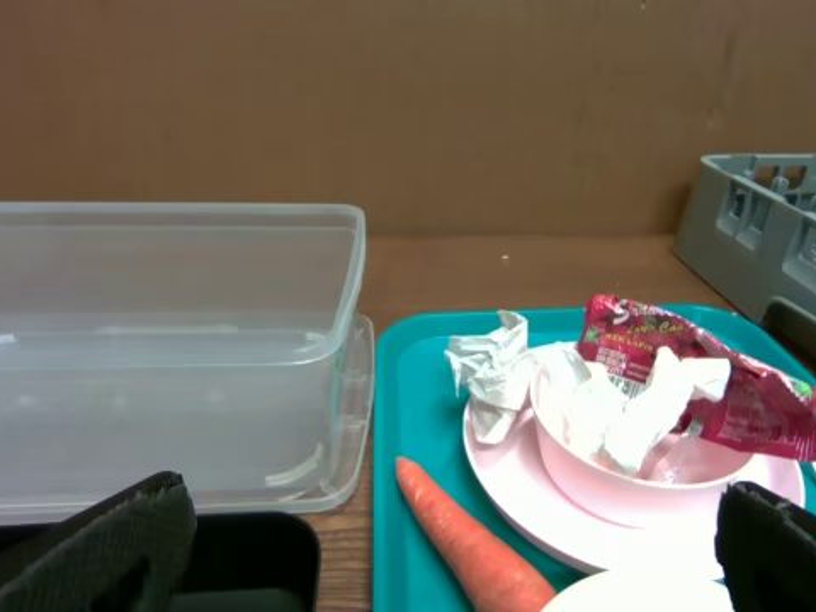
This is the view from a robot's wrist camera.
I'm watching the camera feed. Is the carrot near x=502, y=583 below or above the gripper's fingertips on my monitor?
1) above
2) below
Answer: 2) below
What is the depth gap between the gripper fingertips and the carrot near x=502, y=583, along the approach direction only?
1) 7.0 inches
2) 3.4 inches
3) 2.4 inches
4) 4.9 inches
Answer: 2) 3.4 inches
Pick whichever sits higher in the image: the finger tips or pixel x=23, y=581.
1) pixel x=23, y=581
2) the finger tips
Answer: 2) the finger tips
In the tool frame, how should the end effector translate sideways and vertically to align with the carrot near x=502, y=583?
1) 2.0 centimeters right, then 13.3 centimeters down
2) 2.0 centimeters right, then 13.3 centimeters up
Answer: 1) 2.0 centimeters right, then 13.3 centimeters down
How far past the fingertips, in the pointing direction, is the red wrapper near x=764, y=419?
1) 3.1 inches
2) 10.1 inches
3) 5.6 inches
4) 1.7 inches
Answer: 3) 5.6 inches
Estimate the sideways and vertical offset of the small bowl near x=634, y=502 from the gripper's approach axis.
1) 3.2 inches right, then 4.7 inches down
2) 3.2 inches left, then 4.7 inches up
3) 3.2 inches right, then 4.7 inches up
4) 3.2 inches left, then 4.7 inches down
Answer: 1) 3.2 inches right, then 4.7 inches down
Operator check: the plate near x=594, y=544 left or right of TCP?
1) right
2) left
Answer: 1) right
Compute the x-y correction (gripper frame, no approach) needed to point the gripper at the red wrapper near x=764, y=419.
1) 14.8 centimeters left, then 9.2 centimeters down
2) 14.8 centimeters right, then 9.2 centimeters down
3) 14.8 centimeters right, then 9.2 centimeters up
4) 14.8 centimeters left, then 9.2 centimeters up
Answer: 2) 14.8 centimeters right, then 9.2 centimeters down
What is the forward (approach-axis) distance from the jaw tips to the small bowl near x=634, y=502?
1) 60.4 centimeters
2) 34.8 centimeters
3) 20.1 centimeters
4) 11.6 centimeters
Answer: 4) 11.6 centimeters
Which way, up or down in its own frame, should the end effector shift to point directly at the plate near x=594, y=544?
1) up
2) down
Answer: 2) down
